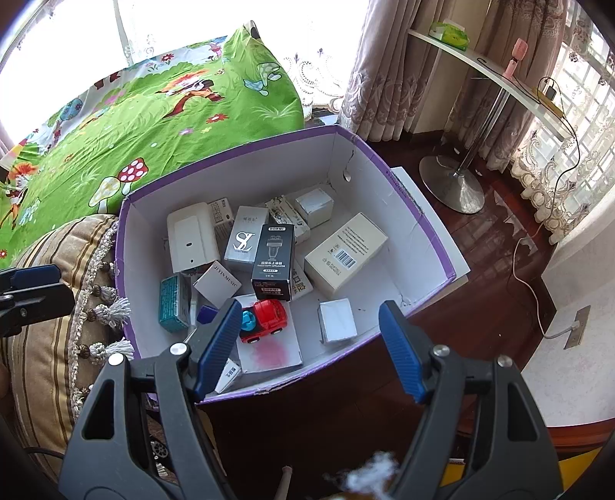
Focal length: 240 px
1. Which is closer: the red toy car, the white adapter?
The red toy car
2. Which is closer: the flat white box near x=269, y=350, the beige barcode carton near x=346, y=254?
The flat white box
3. Which is closer: the black carton near x=274, y=262, the grey SL carton near x=246, y=242?
The black carton
4. Before I do anything, I need to know how wide the small white cube is.
~0.037 m
